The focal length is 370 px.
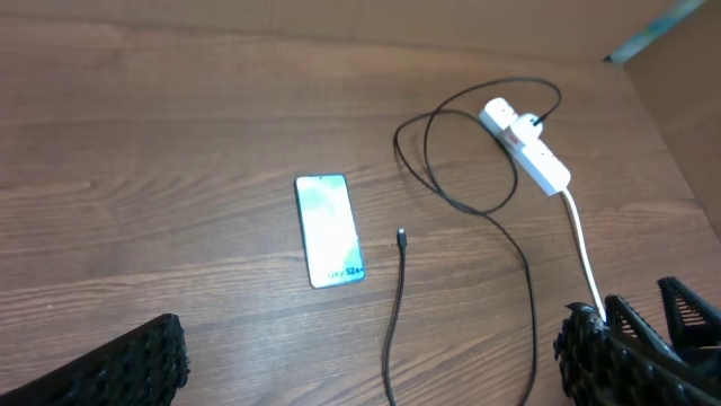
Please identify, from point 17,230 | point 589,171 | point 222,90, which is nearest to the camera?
point 17,230

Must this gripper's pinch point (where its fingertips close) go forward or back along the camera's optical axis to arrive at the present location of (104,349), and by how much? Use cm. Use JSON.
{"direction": "back", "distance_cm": 2.6}

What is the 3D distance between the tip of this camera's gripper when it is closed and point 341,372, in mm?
397

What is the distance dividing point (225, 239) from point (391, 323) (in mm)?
244

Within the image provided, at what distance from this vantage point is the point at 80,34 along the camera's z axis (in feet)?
1.665

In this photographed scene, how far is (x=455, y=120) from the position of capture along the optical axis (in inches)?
26.44

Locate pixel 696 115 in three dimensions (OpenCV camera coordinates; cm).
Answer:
(74.6, -19.7, 80.8)

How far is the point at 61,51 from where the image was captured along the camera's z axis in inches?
19.29

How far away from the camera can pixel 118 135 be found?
47.2 centimetres

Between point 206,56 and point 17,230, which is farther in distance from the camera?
point 206,56

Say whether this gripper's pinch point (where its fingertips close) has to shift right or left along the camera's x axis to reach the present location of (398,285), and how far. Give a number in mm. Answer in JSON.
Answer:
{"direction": "right", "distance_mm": 52}

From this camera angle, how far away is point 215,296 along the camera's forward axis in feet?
1.437

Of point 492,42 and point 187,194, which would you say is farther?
point 492,42

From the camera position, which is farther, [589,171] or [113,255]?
[589,171]

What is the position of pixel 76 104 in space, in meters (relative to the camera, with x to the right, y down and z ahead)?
(-0.371, -0.129, 0.470)

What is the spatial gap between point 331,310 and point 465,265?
0.727ft

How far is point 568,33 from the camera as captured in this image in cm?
78.3

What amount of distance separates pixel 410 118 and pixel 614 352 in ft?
1.937

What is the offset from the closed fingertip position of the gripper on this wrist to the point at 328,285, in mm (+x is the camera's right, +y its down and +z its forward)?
(-43, 74, 386)

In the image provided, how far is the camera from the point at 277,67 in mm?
591

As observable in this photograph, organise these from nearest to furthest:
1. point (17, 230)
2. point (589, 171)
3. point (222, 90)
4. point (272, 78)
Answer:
point (17, 230) < point (222, 90) < point (272, 78) < point (589, 171)

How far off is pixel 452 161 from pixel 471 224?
0.115m

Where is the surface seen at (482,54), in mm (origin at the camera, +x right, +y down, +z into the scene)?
(255, -314, 768)

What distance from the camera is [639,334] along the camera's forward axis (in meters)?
0.358

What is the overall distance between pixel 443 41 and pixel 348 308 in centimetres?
55.0

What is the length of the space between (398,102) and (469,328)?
0.388 metres

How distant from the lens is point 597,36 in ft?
2.667
